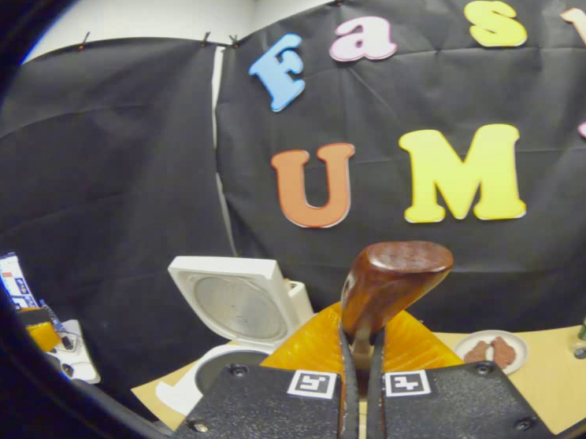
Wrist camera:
The photo places the wooden spoon @ column 387, row 285 at a depth of 7 cm.
Subtracting the depth of the plate @ column 488, row 337 from that of pixel column 497, row 263 gives 8 cm.
The distance between the lens and pixel column 402, row 105 is 66 cm.
Between pixel column 446, row 165 and pixel column 328, row 366, the one closer to the camera is pixel column 328, row 366.
From the viewpoint of this photo, pixel column 447, row 81 is 56 cm away.
